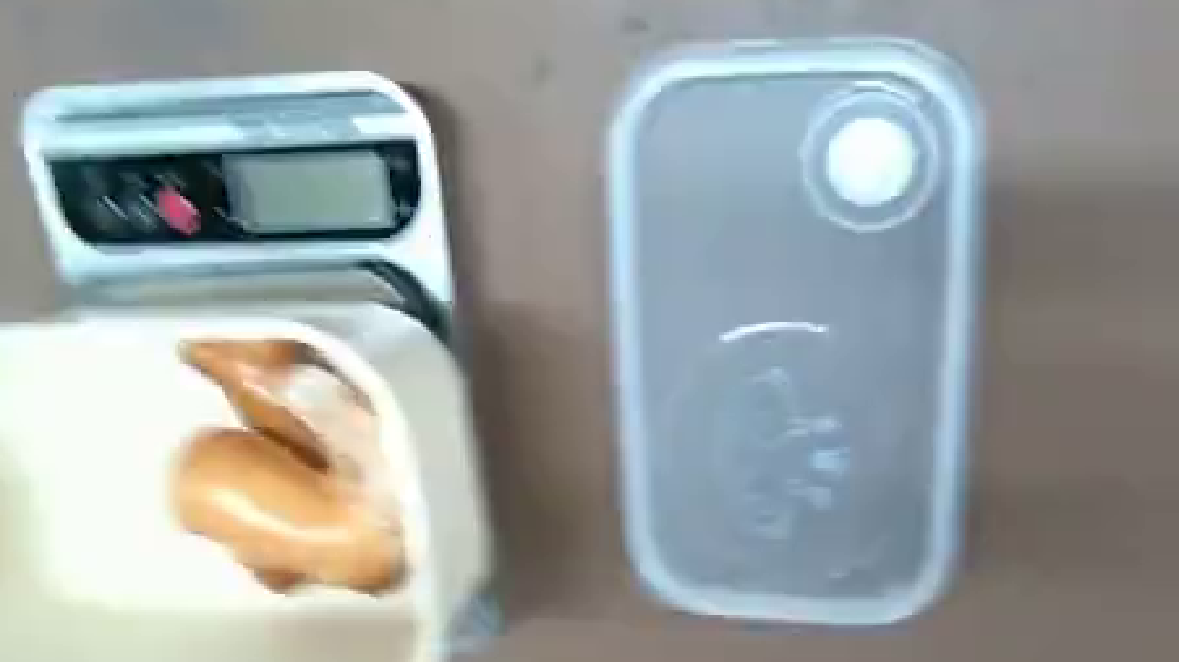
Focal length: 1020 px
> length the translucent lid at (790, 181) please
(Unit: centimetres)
19.2 centimetres
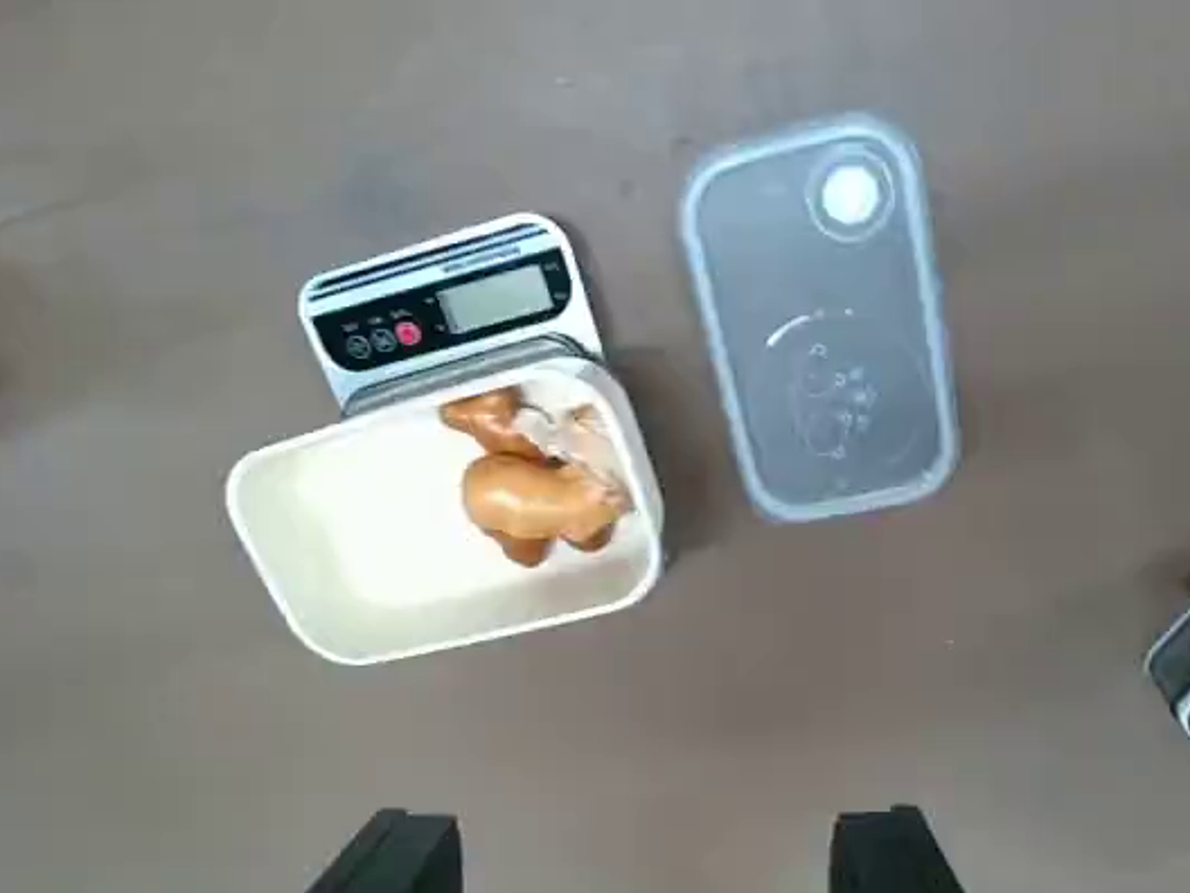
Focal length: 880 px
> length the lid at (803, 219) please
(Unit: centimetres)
19.1 centimetres
